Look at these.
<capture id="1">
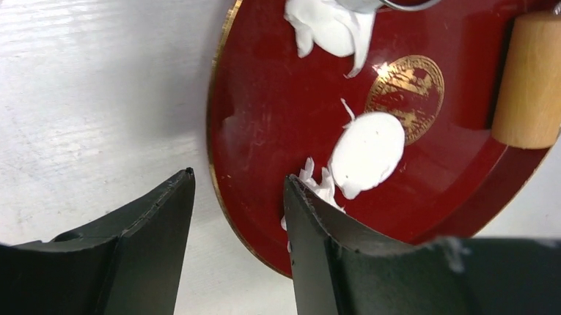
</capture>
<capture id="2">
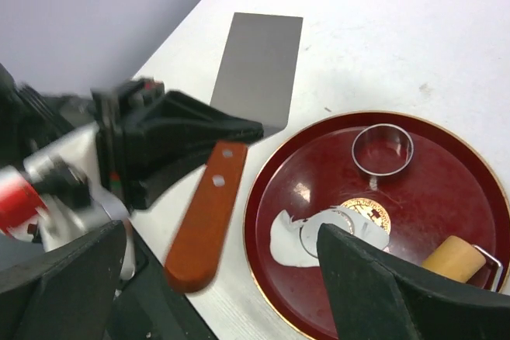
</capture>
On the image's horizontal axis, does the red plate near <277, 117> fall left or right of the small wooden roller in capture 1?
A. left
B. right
A. left
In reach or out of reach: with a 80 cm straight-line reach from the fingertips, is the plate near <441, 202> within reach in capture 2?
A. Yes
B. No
A. Yes
